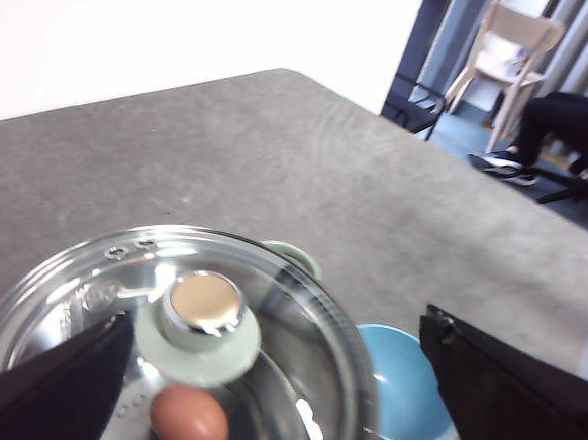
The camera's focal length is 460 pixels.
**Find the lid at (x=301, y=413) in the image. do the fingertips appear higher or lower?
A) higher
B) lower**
A

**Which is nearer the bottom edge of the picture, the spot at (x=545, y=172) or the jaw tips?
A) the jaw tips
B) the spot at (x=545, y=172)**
A

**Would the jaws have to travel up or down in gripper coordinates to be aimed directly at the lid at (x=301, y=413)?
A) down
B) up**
A

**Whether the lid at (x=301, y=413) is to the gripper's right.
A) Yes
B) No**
A

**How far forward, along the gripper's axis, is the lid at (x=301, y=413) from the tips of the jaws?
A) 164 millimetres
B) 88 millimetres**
A

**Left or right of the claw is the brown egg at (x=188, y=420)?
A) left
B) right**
A

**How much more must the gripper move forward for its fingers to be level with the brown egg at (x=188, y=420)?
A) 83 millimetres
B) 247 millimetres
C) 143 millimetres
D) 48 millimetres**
C

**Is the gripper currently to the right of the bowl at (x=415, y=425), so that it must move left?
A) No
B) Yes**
A

